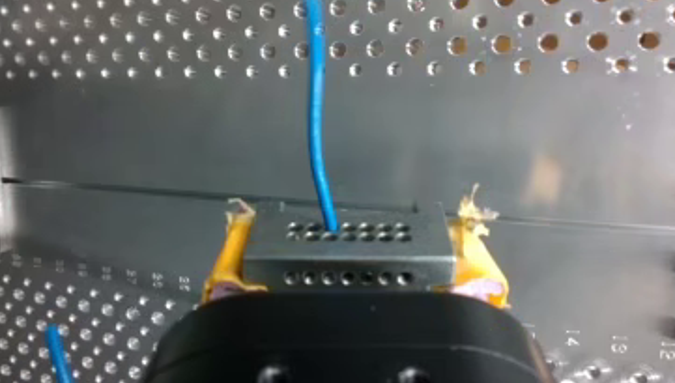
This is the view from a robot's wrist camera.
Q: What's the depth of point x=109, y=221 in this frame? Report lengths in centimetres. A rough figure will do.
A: 36
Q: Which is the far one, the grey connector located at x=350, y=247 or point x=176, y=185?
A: point x=176, y=185
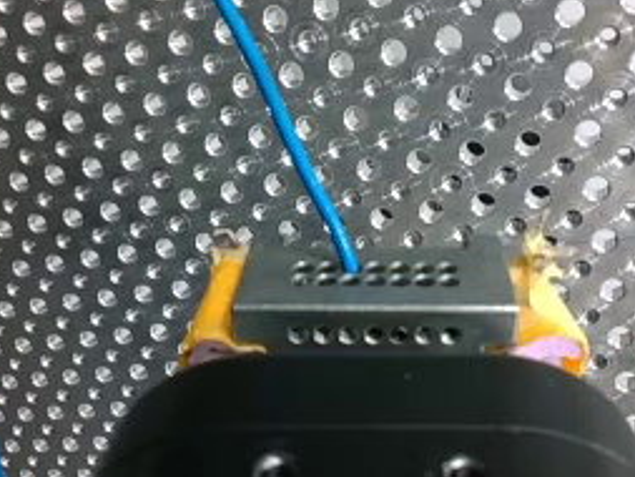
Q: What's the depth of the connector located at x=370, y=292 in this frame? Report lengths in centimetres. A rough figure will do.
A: 11
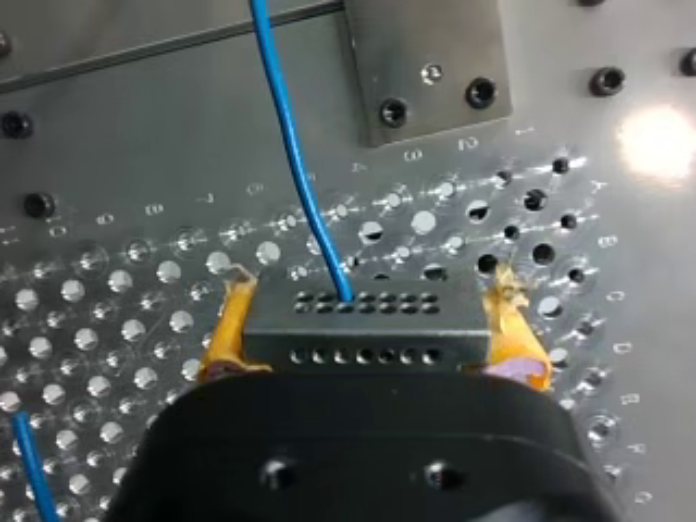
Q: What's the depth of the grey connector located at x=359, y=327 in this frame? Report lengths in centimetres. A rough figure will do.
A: 11
